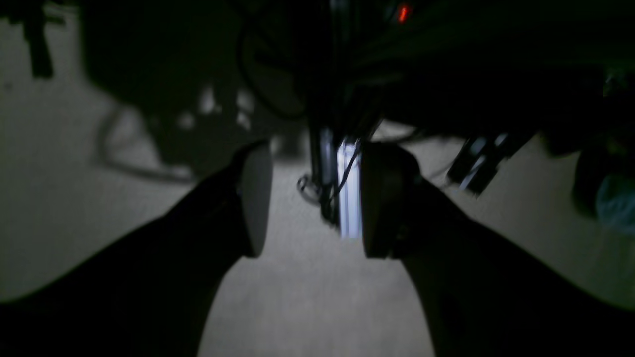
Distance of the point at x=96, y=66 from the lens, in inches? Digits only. 24.1
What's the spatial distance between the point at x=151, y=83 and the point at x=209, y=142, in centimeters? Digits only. 18.4
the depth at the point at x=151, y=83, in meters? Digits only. 0.633
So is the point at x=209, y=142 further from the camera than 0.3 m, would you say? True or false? true
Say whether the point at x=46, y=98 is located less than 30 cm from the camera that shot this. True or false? false
